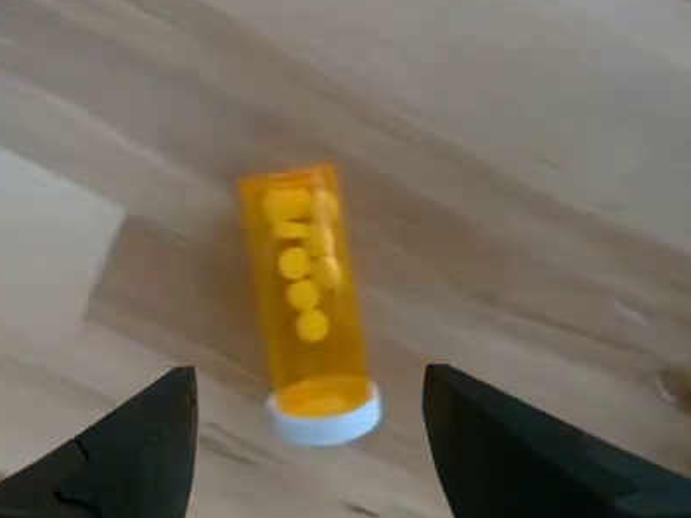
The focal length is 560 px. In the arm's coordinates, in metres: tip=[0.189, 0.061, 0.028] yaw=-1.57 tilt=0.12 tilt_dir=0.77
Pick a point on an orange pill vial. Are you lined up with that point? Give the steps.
Orange pill vial: at (326, 401)
Where the gripper would land: (319, 329)
Offset right in the picture ~ 0.002 m
Offset up in the picture ~ -0.016 m
Picture right, in the arm's axes = (cos(yaw), sin(yaw)) = (cos(-1.57), sin(-1.57)) = (0.001, -1.000)
Picture up, in the arm's axes = (-sin(yaw), cos(yaw)) = (1.000, 0.001)
Move = offset right * picture right + offset up * picture up = 0.002 * (0.001, -1.000) + (-0.016) * (1.000, 0.001) = (-0.016, -0.002) m
Goal = tip + move = (0.189, 0.061) + (-0.016, -0.002) = (0.173, 0.059) m
Length of the move = sqrt((-0.016)**2 + (-0.002)**2) = 0.016 m
Lined up (within 0.02 m)? 0.016 < 0.02, so yes
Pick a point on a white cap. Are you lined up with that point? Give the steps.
White cap: at (307, 430)
Where the gripper would land: (319, 329)
Offset right in the picture ~ -0.002 m
Offset up in the picture ~ -0.022 m
Picture right, in the arm's axes = (cos(yaw), sin(yaw)) = (cos(-1.57), sin(-1.57)) = (0.001, -1.000)
Picture up, in the arm's axes = (-sin(yaw), cos(yaw)) = (1.000, 0.001)
Move = offset right * picture right + offset up * picture up = -0.002 * (0.001, -1.000) + (-0.022) * (1.000, 0.001) = (-0.022, 0.002) m
Goal = tip + move = (0.189, 0.061) + (-0.022, 0.002) = (0.167, 0.063) m
Length of the move = sqrt((-0.022)**2 + 0.002**2) = 0.022 m
Lined up (within 0.02 m)? 0.022 >= 0.02, so no
